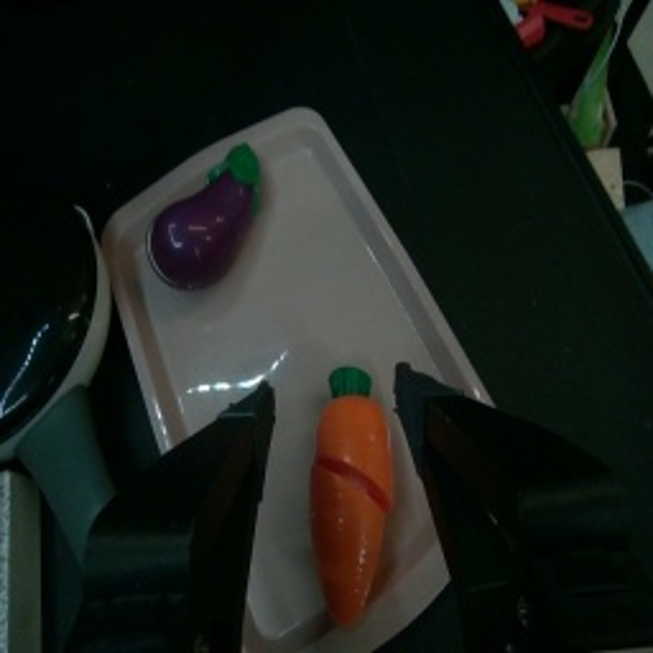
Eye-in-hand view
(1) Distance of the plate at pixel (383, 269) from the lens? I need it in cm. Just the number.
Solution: 22.4
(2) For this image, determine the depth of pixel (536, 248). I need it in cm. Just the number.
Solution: 22.7
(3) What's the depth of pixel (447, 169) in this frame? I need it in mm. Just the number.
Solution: 243
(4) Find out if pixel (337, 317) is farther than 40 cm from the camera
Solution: no
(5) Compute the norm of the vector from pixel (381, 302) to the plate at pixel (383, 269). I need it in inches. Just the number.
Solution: 0.6
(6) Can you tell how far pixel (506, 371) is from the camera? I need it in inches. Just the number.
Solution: 8.2
